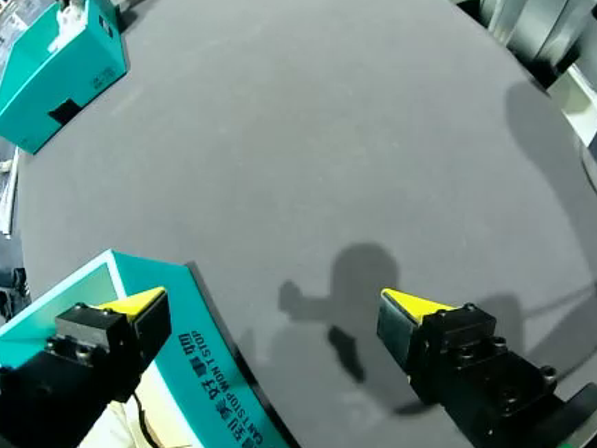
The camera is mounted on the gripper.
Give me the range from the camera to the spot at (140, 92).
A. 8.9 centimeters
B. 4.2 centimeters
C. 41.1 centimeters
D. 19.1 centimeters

C.

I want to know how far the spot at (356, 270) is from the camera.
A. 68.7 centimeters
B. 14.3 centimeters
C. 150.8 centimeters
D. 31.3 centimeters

D.

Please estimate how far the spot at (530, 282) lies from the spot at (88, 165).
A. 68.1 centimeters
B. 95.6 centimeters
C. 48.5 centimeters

A.

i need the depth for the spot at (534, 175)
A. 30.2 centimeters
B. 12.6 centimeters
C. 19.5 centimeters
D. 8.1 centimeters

A.

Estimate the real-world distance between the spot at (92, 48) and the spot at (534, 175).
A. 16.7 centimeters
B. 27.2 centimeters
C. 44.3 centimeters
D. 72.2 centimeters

D.

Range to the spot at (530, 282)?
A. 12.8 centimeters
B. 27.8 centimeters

B.

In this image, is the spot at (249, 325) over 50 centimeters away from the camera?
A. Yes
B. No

B.

